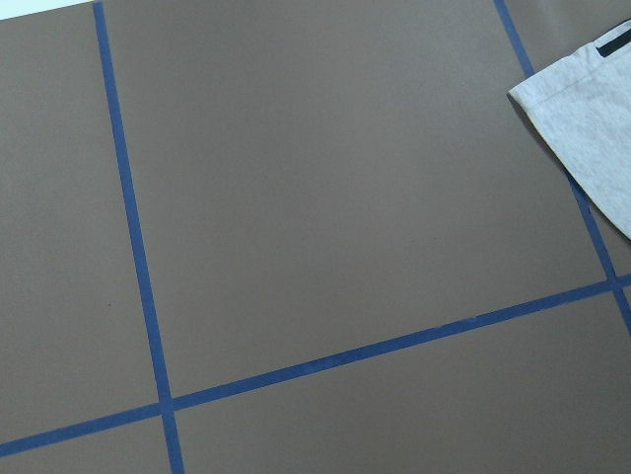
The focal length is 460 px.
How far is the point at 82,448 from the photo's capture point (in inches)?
14.46

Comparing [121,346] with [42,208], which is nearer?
[121,346]

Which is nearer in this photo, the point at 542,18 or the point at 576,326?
the point at 576,326

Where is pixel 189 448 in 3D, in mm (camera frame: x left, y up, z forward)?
(102, -168, 370)

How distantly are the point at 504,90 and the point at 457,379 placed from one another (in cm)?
28.0

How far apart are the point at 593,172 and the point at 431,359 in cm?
23.7

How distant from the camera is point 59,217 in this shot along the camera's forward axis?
41.1 centimetres

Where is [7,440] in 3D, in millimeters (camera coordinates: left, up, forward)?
(249, -162, 367)

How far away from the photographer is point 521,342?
0.396 m

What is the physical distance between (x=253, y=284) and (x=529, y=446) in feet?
0.873

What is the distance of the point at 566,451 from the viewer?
0.376m

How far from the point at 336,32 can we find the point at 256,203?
0.196 metres

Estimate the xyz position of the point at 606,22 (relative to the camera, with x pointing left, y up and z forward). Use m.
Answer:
(-0.302, 0.226, 0.473)

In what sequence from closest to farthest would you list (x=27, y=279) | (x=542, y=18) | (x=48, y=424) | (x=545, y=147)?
(x=48, y=424) < (x=27, y=279) < (x=545, y=147) < (x=542, y=18)

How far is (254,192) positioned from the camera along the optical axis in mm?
421

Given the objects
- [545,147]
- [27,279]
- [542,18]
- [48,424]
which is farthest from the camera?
[542,18]

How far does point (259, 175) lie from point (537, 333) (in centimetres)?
28.3

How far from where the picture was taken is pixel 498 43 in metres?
0.463

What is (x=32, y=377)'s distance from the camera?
0.379m

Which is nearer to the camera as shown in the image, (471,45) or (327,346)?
(327,346)

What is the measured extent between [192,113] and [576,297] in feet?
1.277

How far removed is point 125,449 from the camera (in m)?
0.368

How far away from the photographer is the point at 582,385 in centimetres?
38.8
